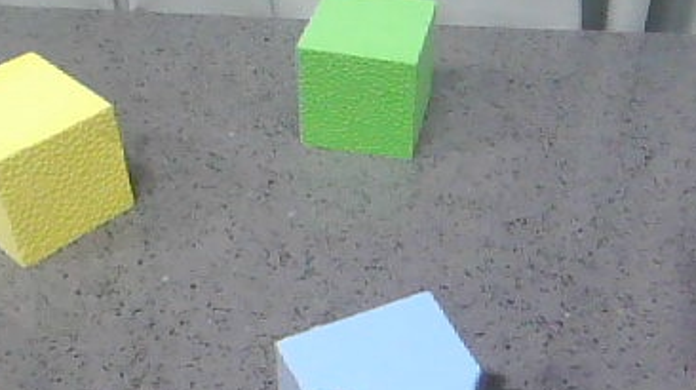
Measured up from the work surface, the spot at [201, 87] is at 0.0 inches.
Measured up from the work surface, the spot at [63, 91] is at 2.4 inches.
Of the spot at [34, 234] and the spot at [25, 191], the spot at [34, 234] is lower.
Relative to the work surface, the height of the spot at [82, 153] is 1.7 inches.
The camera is 12.1 inches above the work surface.
